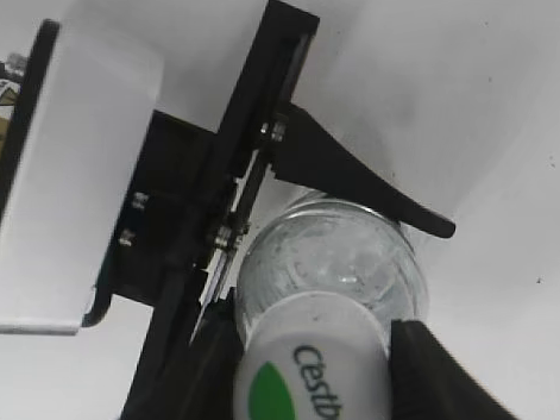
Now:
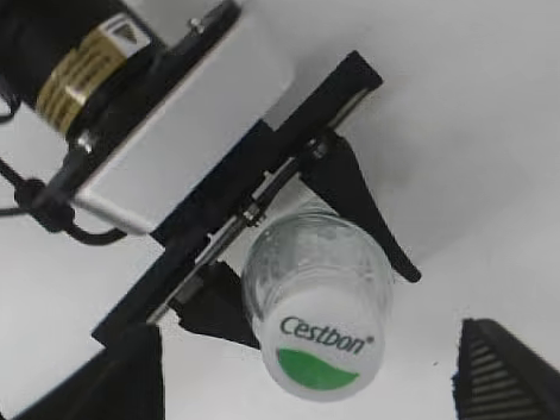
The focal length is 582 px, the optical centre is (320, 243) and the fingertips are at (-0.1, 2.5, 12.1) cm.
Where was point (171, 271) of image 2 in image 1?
[170, 326]
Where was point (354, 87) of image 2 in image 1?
[292, 39]
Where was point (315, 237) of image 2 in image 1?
[297, 242]
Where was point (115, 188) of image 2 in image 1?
[8, 300]
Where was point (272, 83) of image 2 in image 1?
[136, 96]
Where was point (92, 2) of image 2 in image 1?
out of view
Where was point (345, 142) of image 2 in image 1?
[300, 110]
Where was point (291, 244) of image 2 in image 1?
[269, 264]
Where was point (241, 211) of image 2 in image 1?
[215, 237]
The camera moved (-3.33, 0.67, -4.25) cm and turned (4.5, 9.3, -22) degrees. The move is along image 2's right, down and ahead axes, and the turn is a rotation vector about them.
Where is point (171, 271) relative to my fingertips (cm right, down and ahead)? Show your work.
Same point in image 1: (170, 326)
Lens distortion: small
Without the rotation = (170, 326) rotated by (-4.5, -9.3, 22) degrees = (33, 293)
Shift in x = 33 - 171 = -138 px
Pixels from centre = 33 - 320 = -287 px
Depth = (focal length × move right - pixels from centre × move ahead) / shift = (582 × (-3.33) - (-287) × (-4.25)) / (-138) = (-1938.06 - 1219.75) / (-138) = -3157.81 / (-138) = 22.9 cm
Right of the camera = (x - centre x) × depth / focal length = (171 - 320) × 22.9 / 582 = -5.9 cm
Down from the camera = (y - centre y) × depth / focal length = (271 - 243) × 22.9 / 582 = 1.1 cm
From the fingertips = (right, down, depth) - fingertips = (-5.9, 1.1, 22.9) - (-0.1, 2.5, 12.1) = (-5.8, -1.4, 10.8) cm
Would the fingertips close on that exact spot? no
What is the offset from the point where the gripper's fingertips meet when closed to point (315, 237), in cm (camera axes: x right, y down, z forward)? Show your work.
Same point in image 1: (297, 242)
Lens distortion: small
Without the rotation = (297, 242) rotated by (-4.5, -9.3, 22) degrees = (196, 260)
Shift in x = 196 - 315 = -119 px
Pixels from centre = 196 - 320 = -124 px
Depth = (focal length × move right - pixels from centre × move ahead) / shift = (582 × (-3.33) - (-124) × (-4.25)) / (-119) = (-1938.06 - 527) / (-119) = -2465.06 / (-119) = 20.7 cm
Right of the camera = (x - centre x) × depth / focal length = (315 - 320) × 20.7 / 582 = -0.2 cm
Down from the camera = (y - centre y) × depth / focal length = (237 - 243) × 20.7 / 582 = -0.2 cm
From the fingertips = (right, down, depth) - fingertips = (-0.2, -0.2, 20.7) - (-0.1, 2.5, 12.1) = (-0.1, -2.7, 8.6) cm
Would the fingertips close on that exact spot? no
